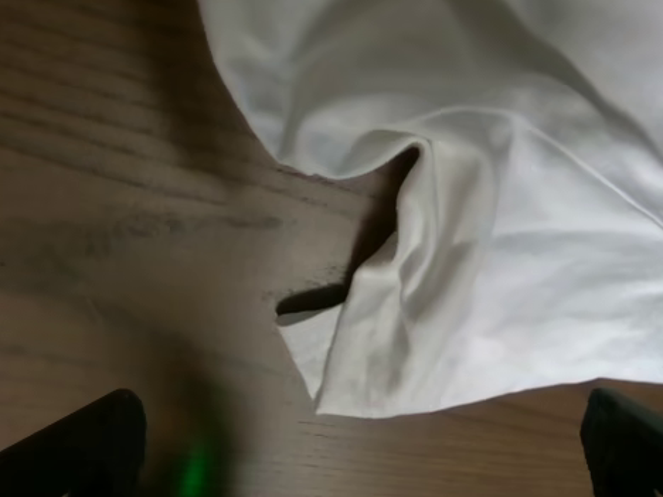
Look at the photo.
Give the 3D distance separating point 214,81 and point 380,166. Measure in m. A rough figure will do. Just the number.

0.05

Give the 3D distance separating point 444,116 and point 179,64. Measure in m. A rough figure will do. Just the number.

0.07

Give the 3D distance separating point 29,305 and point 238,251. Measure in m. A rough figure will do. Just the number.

0.08

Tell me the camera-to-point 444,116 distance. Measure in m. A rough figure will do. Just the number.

0.13

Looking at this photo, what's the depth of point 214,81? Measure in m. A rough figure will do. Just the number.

0.13

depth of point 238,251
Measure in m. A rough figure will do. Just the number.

0.16

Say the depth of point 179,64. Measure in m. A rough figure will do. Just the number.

0.12

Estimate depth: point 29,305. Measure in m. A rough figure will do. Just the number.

0.16

